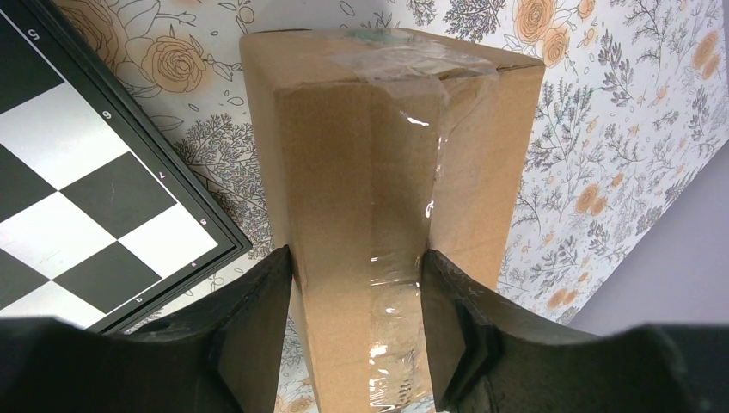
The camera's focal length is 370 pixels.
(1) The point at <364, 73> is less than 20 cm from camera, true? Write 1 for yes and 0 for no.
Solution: 1
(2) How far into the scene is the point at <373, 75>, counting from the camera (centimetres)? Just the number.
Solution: 10.5
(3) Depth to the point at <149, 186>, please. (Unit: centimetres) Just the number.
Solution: 18.5
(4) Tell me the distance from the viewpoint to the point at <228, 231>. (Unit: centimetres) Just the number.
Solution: 21.8
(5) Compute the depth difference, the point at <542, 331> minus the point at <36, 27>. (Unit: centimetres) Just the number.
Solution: -7.1
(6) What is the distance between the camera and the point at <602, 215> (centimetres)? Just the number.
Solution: 49.2
